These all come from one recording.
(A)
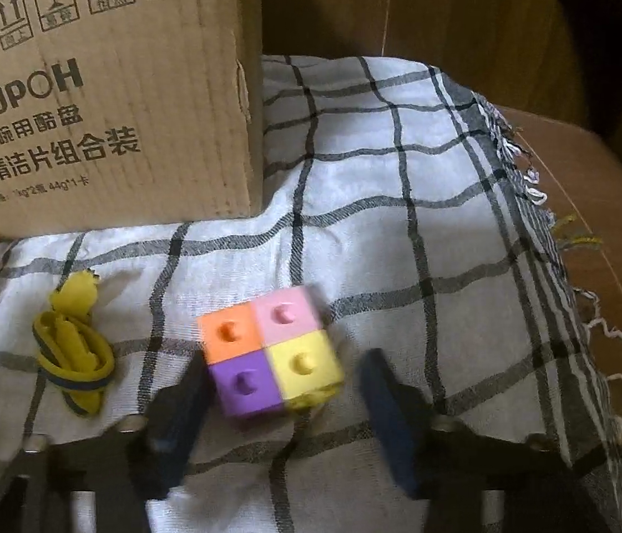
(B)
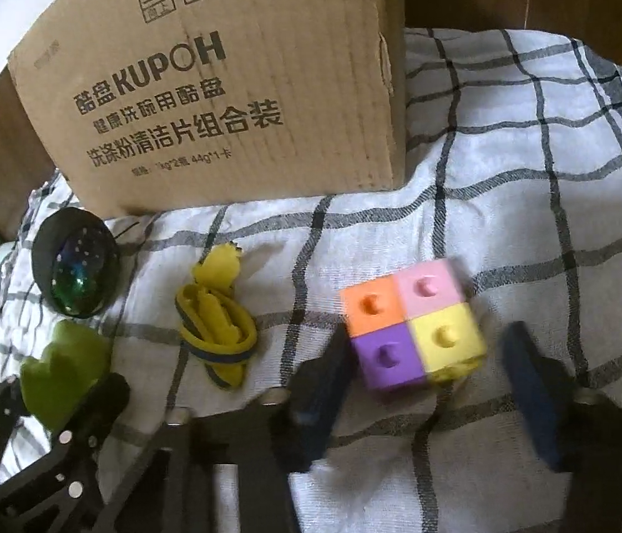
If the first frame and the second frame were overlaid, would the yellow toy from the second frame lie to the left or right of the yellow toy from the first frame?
right

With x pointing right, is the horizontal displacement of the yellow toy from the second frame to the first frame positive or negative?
negative

